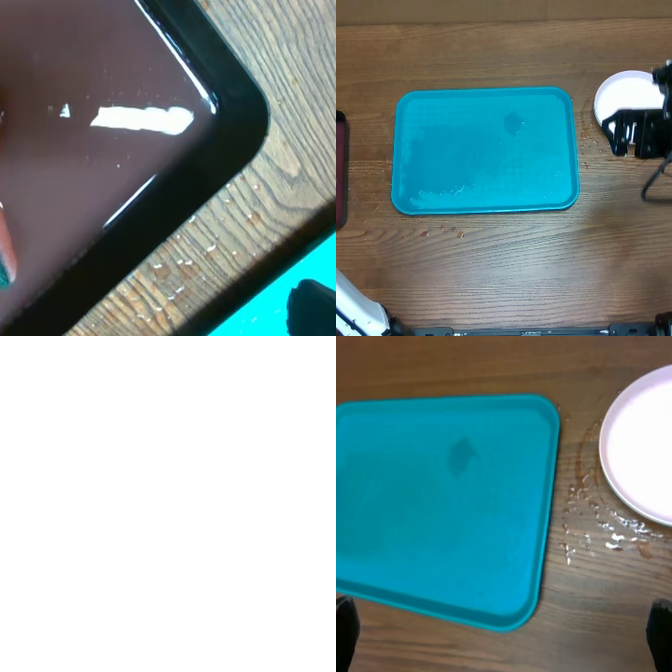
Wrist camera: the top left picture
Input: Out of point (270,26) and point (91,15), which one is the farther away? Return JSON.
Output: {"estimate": "point (270,26)"}
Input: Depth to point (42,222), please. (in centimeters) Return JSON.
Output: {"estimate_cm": 20.2}
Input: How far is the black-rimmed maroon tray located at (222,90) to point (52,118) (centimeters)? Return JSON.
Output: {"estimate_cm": 8.9}
